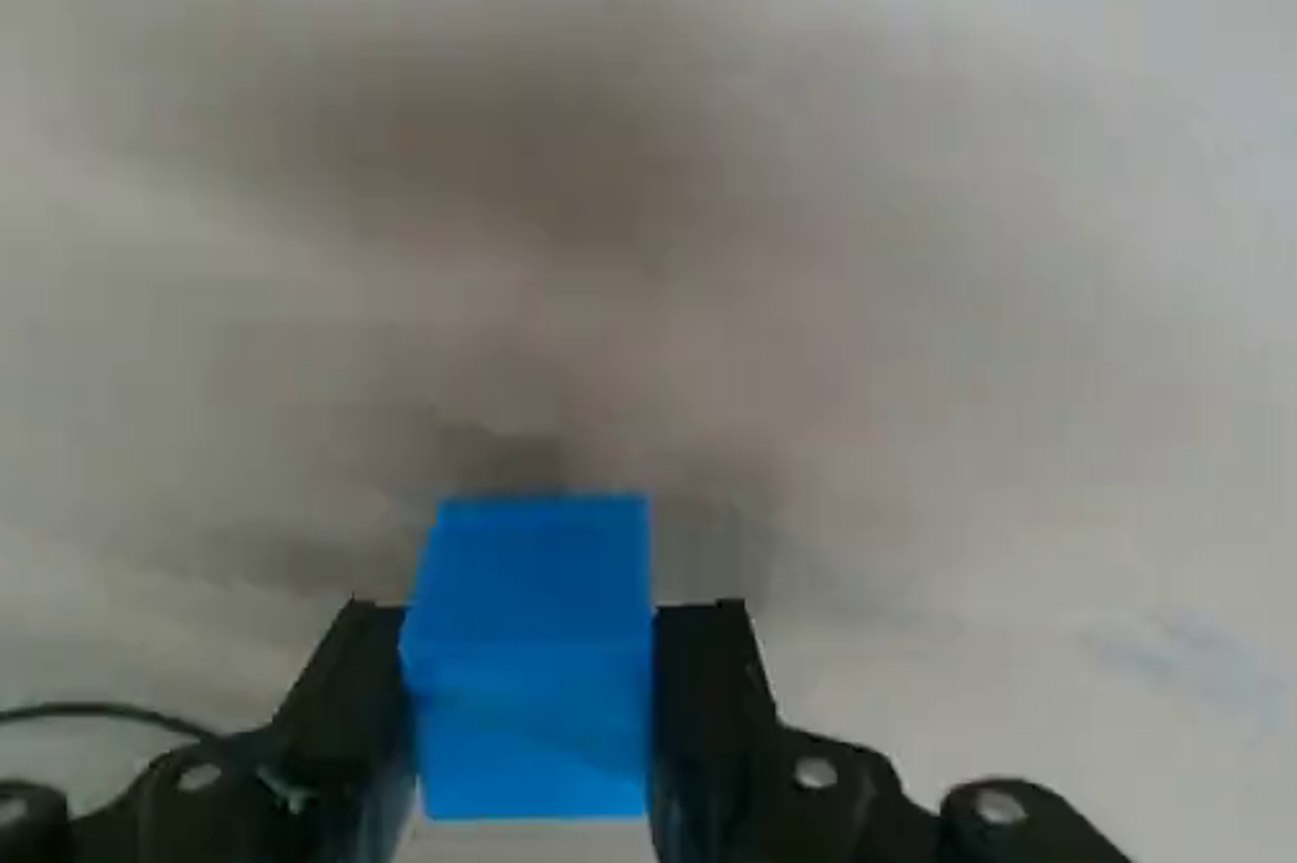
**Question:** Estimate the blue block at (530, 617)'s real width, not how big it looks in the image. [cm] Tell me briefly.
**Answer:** Close to 3.0 cm.

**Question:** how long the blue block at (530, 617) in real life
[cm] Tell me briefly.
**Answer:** 4.5 cm end to end.

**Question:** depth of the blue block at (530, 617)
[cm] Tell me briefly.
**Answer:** Approximately 12.6 cm.

